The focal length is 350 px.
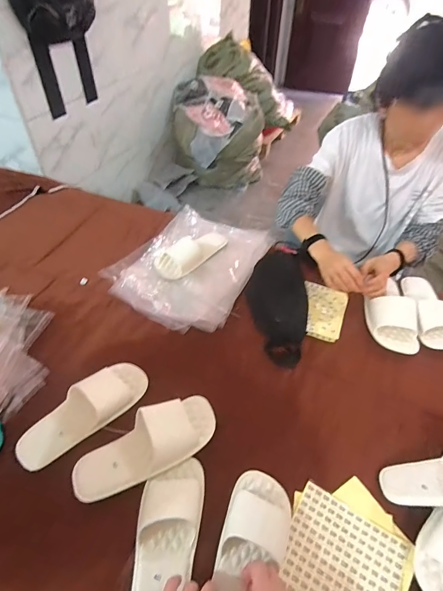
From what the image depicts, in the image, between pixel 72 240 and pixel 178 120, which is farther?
pixel 178 120

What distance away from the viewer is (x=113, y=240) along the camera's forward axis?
105.5cm

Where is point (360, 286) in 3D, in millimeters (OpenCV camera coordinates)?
(333, -22, 851)

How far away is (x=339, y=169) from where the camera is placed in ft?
3.406

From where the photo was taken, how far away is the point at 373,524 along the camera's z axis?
573mm

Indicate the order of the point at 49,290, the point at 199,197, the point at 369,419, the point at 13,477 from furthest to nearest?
the point at 199,197
the point at 49,290
the point at 369,419
the point at 13,477

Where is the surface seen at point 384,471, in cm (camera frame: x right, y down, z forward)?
(28.4, 30.6, 61.5)

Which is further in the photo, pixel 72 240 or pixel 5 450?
pixel 72 240

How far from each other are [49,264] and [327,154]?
0.855 meters

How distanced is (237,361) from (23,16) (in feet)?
5.225

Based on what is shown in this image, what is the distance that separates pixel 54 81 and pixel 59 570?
1.858m

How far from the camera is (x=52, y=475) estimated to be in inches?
24.38

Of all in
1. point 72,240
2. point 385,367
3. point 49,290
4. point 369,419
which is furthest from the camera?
point 72,240

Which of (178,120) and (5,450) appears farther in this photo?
(178,120)

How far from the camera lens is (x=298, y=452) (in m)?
0.656

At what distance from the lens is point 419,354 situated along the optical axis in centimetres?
80.3

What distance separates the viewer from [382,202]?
1062 mm

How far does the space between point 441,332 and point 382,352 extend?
0.149 m

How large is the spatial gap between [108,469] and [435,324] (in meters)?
0.769

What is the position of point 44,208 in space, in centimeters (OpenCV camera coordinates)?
(-58.0, -28.5, 115.7)

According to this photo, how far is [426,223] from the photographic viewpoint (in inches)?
40.85

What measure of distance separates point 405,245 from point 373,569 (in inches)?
31.24

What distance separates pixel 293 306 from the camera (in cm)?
85.6
